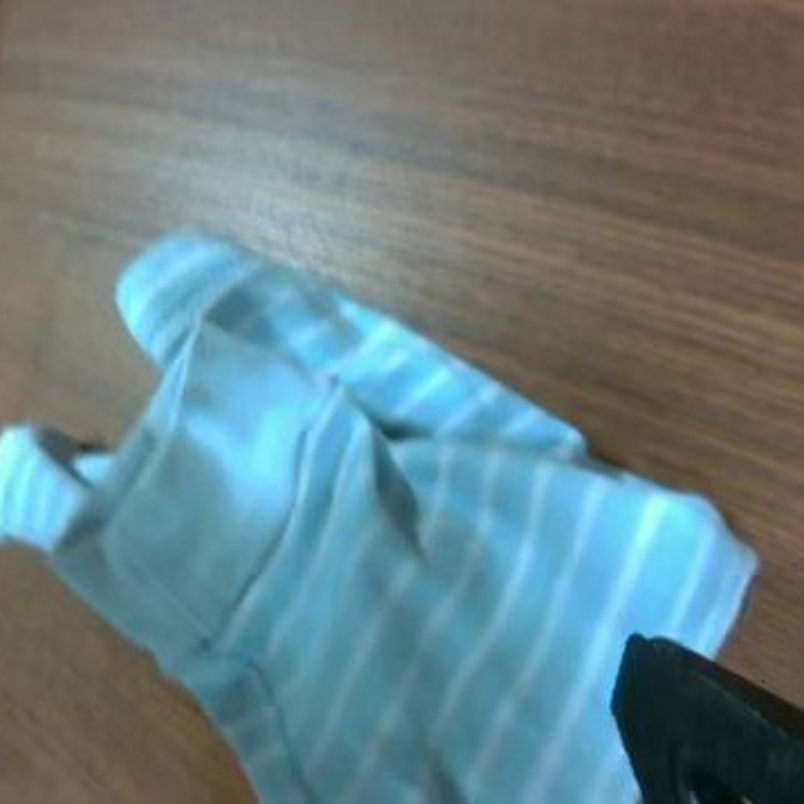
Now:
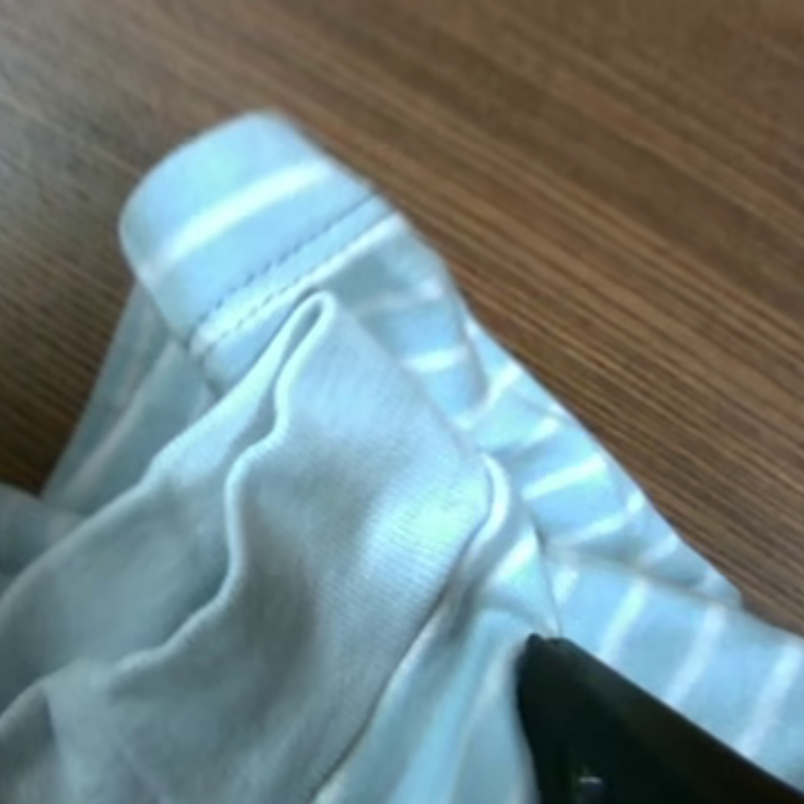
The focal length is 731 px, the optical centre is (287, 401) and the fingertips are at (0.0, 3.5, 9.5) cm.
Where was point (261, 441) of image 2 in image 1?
[180, 400]
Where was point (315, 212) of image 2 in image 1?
[197, 277]
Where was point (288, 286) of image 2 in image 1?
[192, 311]
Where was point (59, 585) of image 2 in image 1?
[107, 492]
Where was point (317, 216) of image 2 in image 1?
[198, 279]
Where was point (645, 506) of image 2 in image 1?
[502, 394]
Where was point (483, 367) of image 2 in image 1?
[358, 329]
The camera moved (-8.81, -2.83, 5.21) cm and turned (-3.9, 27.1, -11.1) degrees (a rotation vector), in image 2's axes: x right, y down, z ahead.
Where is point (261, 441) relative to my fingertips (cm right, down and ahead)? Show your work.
Same point in image 1: (180, 400)
Lens distortion: small
With the camera's turn undone = (180, 400) rotated by (3.9, -27.1, 11.1) degrees = (-223, 280)
Shift in x = -223 − 261 = -484 px
Pixels from centre = -223 − 287 = -510 px
Depth = (focal length × move right − pixels from centre × move ahead) / shift = (731 × (-8.81) − (-510) × 5.21) / (-484) = (-6440.11 − (-2657.1)) / (-484) = -3783.01 / (-484) = 7.8 cm
Right of the camera = (x − centre x) × depth / focal length = (261 − 287) × 7.8 / 731 = -0.3 cm
Down from the camera = (y − centre y) × depth / focal length = (441 − 401) × 7.8 / 731 = 0.4 cm
Offset = (right, down, depth) − fingertips = (-0.3, 0.4, 7.8) − (0.0, 3.5, 9.5) = (-0.3, -3.1, -1.7) cm
Would closing now pinch that exact spot? no
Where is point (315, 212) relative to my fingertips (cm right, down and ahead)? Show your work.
Same point in image 1: (197, 277)
Lens distortion: small
With the camera's turn undone = (197, 277) rotated by (3.9, -27.1, 11.1) degrees = (-171, 139)
Shift in x = -171 − 315 = -486 px
Pixels from centre = -171 − 287 = -458 px
Depth = (focal length × move right − pixels from centre × move ahead) / shift = (731 × (-8.81) − (-458) × 5.21) / (-486) = (-6440.11 − (-2386.18)) / (-486) = -4053.93 / (-486) = 8.3 cm
Right of the camera = (x − centre x) × depth / focal length = (315 − 287) × 8.3 / 731 = 0.3 cm
Down from the camera = (y − centre y) × depth / focal length = (212 − 401) × 8.3 / 731 = -2.1 cm
Offset = (right, down, depth) − fingertips = (0.3, -2.1, 8.3) − (0.0, 3.5, 9.5) = (0.3, -5.6, -1.2) cm
Would closing now pinch that exact spot? no
